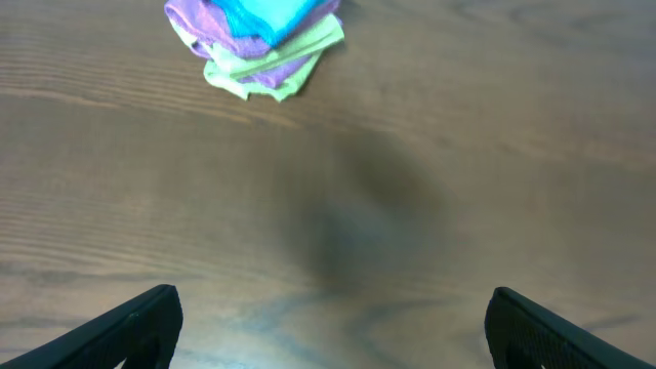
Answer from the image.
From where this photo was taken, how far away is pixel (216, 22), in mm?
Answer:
Approximately 326 mm
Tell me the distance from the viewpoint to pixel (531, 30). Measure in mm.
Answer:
Approximately 491 mm
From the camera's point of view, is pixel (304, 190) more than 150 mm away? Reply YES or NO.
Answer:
YES
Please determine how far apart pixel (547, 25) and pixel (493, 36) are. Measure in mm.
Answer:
Approximately 97 mm
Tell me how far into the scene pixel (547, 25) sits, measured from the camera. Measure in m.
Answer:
Approximately 0.499 m
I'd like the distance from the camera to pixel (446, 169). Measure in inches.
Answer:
Approximately 15.4 in
